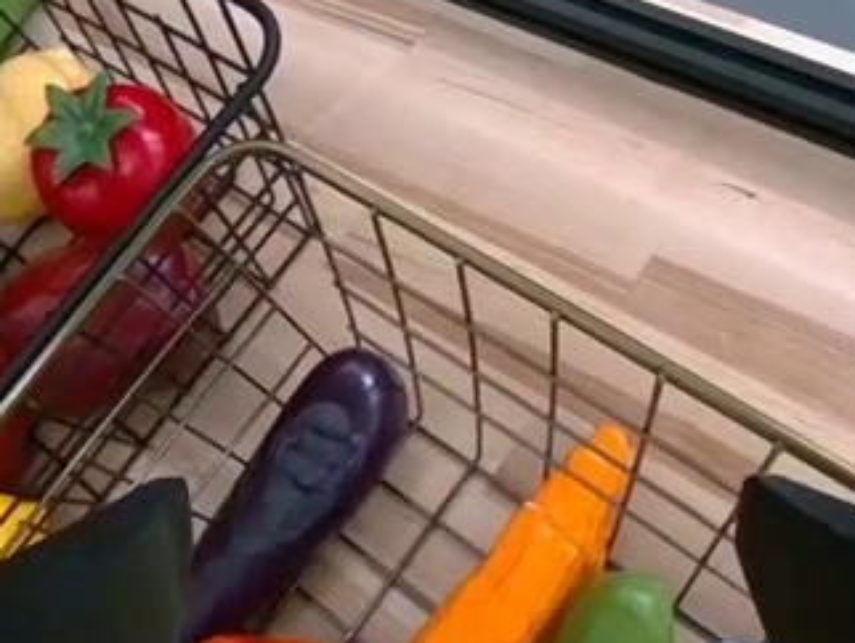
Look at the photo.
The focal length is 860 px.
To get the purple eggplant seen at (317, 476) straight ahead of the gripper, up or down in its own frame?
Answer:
down
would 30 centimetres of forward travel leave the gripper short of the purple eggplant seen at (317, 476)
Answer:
no
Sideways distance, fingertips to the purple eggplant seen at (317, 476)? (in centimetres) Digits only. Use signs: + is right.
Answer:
-3.8
